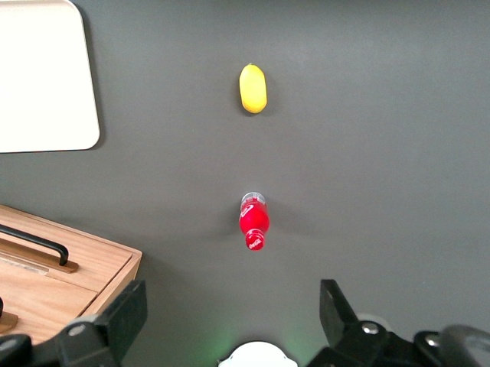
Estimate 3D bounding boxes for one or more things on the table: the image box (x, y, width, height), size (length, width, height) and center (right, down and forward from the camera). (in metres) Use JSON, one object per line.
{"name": "red bottle", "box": [239, 192, 31, 59], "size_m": [0.049, 0.047, 0.170], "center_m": [0.016, 0.054, 0.523]}

